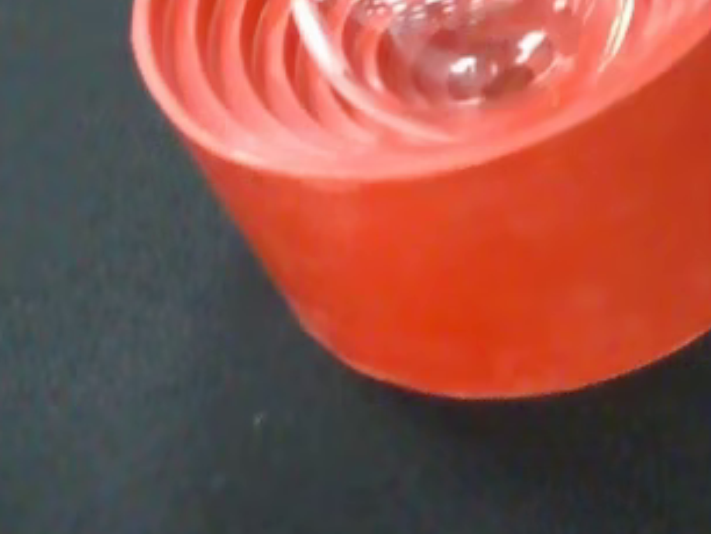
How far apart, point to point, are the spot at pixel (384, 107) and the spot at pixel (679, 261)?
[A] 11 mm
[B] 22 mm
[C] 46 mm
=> [C] 46 mm
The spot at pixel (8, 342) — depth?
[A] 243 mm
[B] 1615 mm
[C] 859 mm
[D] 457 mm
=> [A] 243 mm
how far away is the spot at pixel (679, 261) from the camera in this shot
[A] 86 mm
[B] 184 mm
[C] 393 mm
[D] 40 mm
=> [B] 184 mm
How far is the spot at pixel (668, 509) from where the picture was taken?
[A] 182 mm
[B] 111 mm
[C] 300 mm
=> [A] 182 mm
